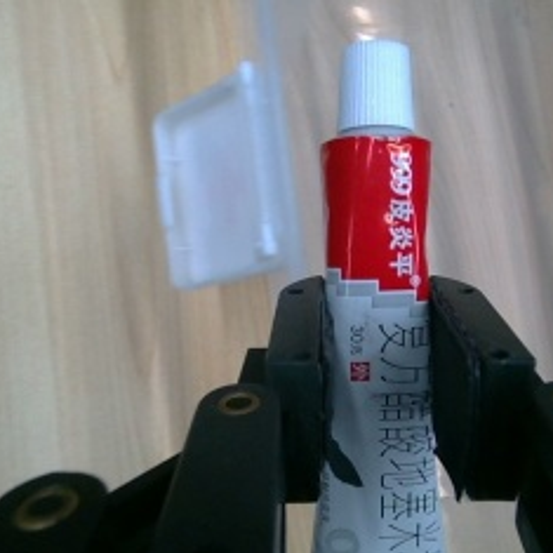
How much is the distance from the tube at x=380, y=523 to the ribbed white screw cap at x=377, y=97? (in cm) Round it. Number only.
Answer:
8
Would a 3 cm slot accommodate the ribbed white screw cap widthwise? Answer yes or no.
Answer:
yes
